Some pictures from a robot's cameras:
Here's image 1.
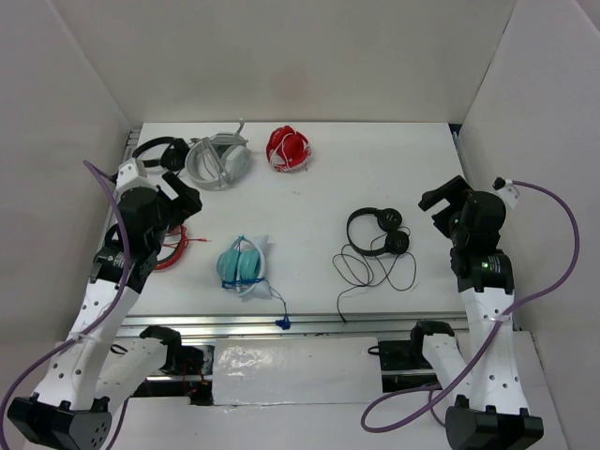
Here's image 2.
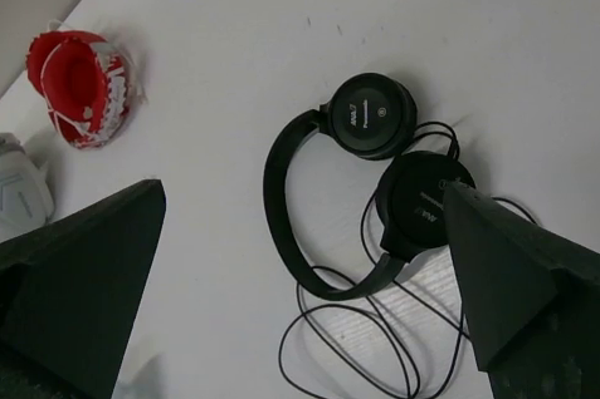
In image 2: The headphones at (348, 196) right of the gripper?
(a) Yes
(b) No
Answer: a
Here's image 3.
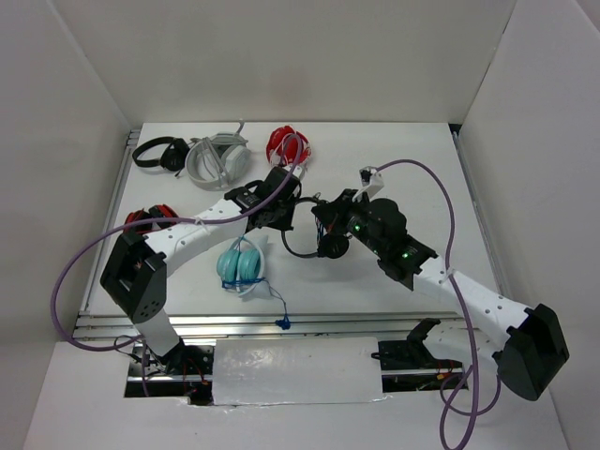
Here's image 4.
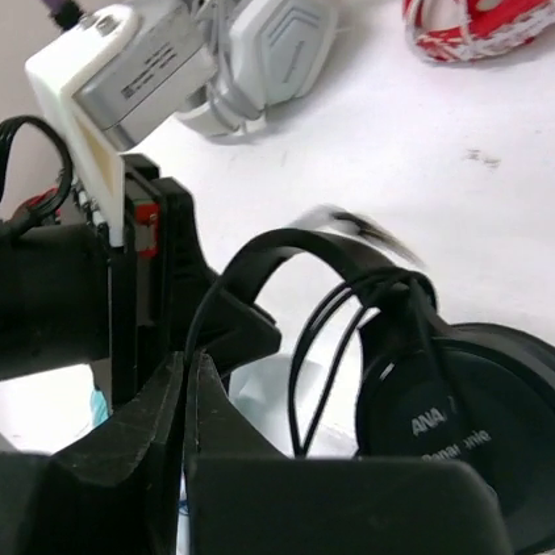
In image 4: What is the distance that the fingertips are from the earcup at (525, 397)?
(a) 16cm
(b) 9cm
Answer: b
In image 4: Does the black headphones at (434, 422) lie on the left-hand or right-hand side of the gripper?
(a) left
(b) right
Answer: b
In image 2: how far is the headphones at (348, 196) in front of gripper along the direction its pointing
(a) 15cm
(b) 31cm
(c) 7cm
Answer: a
